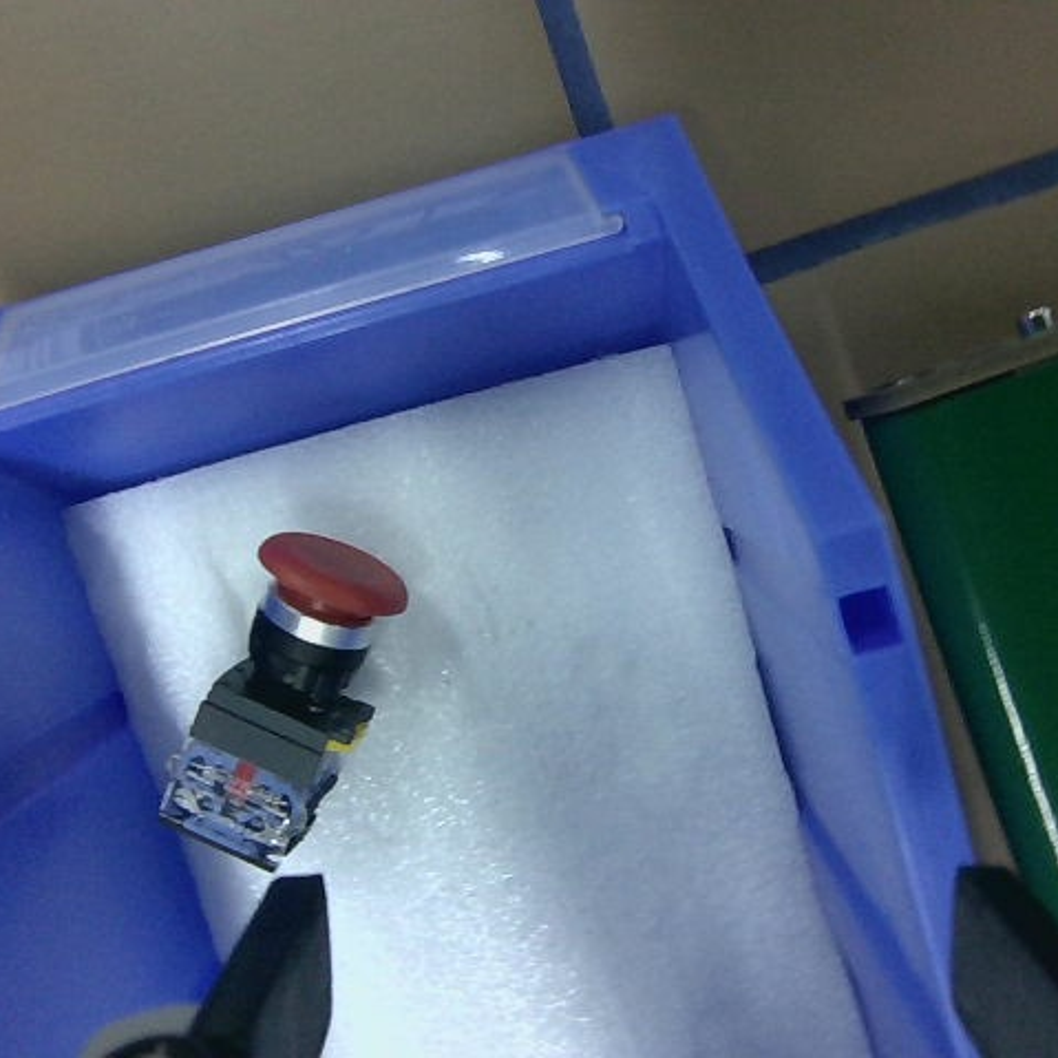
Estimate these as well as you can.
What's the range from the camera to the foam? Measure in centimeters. About 28.1 centimetres.
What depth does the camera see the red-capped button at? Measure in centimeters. About 24.0 centimetres.
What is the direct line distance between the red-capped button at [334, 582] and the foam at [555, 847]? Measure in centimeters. About 10.0 centimetres.
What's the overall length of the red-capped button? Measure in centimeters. About 3.7 centimetres.
